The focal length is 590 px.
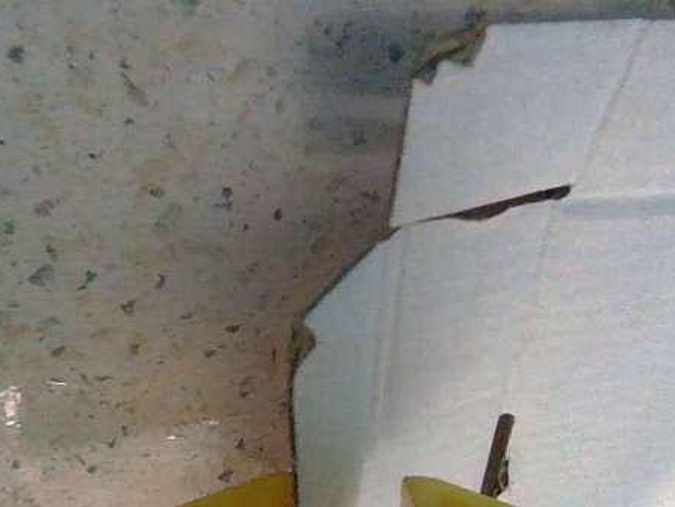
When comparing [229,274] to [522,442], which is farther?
[522,442]

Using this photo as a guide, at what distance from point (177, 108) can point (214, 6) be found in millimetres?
14

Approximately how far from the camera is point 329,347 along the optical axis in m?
0.103

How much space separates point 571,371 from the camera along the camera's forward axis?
127 millimetres

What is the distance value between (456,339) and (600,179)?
39 mm

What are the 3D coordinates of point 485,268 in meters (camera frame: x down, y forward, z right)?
(0.003, 0.108, 0.027)

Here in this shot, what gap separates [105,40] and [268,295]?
1.68 inches

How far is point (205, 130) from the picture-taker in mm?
82

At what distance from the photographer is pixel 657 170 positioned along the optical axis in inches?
4.33

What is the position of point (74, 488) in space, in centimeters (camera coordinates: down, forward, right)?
(4.0, 9.7, -4.4)

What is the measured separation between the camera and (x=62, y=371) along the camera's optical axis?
88 millimetres

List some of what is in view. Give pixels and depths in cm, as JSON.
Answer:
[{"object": "paper box", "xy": [645, 306], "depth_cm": 12.6}]

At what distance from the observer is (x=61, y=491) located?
3.78 inches

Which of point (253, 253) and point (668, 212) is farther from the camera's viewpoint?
point (668, 212)

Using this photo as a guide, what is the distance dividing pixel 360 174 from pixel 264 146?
0.052ft

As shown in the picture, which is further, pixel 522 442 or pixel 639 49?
pixel 522 442

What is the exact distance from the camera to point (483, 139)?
0.096 metres

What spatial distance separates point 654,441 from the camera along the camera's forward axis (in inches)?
5.81
